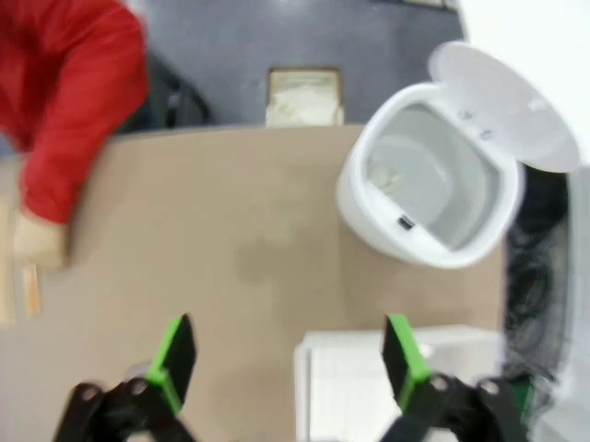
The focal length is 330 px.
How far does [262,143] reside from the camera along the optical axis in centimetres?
36.8

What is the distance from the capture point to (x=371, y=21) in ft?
4.124

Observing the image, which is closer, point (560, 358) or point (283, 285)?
point (283, 285)

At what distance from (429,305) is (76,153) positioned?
1.477 feet

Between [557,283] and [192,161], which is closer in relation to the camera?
[192,161]

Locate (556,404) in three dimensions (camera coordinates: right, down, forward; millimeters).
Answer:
(1185, 801, 1022)

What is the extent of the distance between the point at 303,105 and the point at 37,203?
0.935m

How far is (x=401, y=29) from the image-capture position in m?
1.254

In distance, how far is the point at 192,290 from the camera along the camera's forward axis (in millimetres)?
367

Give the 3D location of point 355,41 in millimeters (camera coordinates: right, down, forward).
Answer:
(255, -795, 1254)

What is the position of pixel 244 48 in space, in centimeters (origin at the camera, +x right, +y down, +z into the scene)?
(-21.4, -76.2, 126.0)

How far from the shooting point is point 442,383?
0.086m

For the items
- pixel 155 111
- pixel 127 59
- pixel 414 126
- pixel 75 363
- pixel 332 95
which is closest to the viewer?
pixel 414 126

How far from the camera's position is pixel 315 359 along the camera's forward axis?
1.179ft

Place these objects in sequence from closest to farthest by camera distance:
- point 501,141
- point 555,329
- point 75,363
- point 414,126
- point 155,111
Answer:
point 501,141, point 414,126, point 75,363, point 155,111, point 555,329

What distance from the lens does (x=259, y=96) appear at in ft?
4.110

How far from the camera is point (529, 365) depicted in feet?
3.851

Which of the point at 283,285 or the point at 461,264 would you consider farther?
the point at 283,285

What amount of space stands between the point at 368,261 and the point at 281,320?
0.117 m

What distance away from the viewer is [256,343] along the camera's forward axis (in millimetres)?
365

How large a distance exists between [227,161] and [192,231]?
8.9 cm

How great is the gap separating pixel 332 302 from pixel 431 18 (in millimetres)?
1510

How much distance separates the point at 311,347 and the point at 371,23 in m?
1.439
